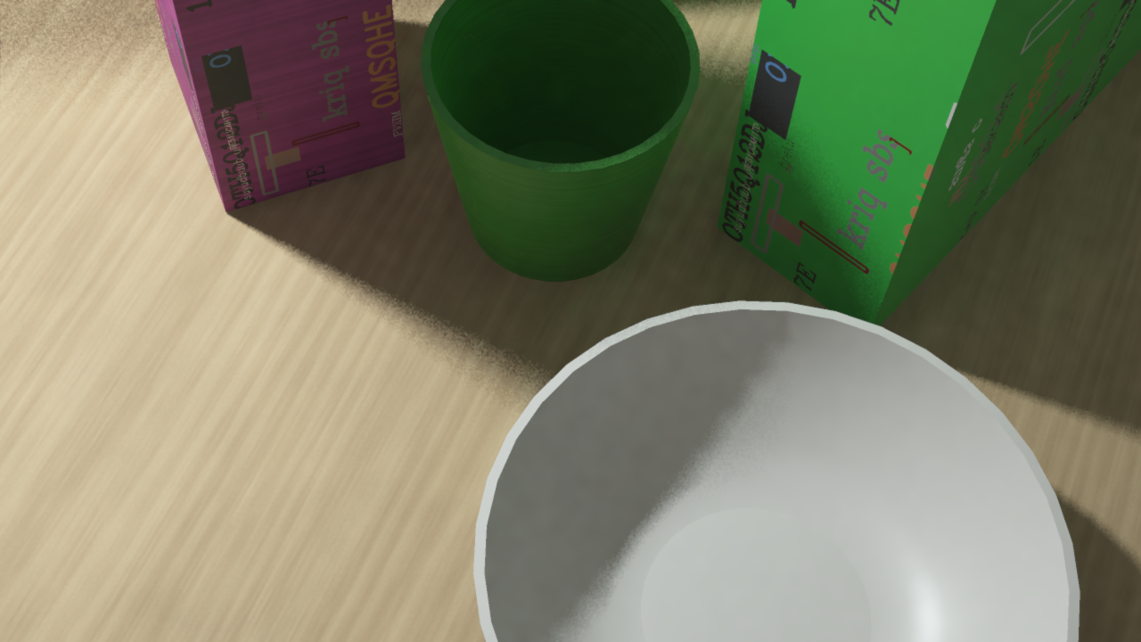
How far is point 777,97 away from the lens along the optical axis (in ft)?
1.62

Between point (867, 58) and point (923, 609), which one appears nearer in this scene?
point (867, 58)

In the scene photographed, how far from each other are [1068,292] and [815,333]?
0.373 ft

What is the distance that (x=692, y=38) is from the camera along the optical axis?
1.665 feet

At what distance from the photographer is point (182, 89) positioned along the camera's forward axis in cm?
58.2

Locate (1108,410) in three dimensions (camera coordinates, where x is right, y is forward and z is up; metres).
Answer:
(0.177, 0.536, -0.029)

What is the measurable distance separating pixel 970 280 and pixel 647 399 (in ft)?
0.44

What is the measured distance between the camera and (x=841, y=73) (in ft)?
1.53

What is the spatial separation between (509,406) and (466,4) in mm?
129

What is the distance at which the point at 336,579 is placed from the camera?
49.6 cm

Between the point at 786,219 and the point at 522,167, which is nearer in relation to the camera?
the point at 522,167

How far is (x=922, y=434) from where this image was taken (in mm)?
499

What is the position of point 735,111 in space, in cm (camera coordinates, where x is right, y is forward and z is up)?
(6.0, 59.5, 7.6)

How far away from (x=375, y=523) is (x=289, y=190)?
0.13 m

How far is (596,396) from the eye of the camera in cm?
49.3

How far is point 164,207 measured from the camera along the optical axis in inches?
22.23

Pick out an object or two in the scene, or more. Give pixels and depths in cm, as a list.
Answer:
- cup (558,113): 57.1 cm

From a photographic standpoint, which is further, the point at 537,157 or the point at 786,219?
the point at 537,157
